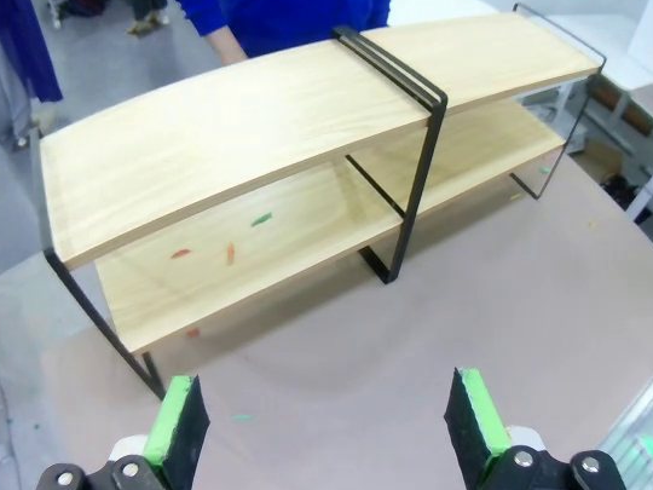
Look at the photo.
How far does the camera sit from the point at (203, 218)?
=> 0.588 meters
does the point at (191, 149) exceed 0.7 meters in distance from the camera
Write 1 for yes and 0 for no.
=> 0
Please tell me the depth of the point at (211, 236) as seen from the camera.
=> 0.570 meters
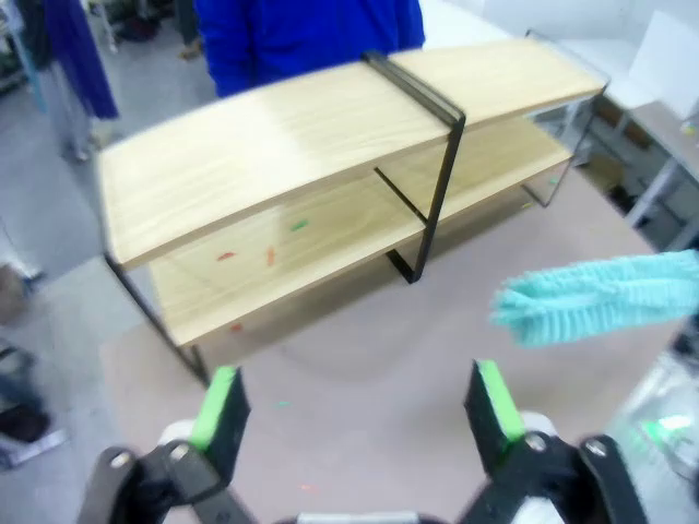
How far does the camera sit from the point at (155, 94)?
=> 2.510 meters
does the point at (446, 26) exceed 4 meters in distance from the camera
Write 1 for yes and 0 for no.
=> 0
Please tell me the depth of the point at (433, 245) as seen from the camera.
=> 0.777 meters
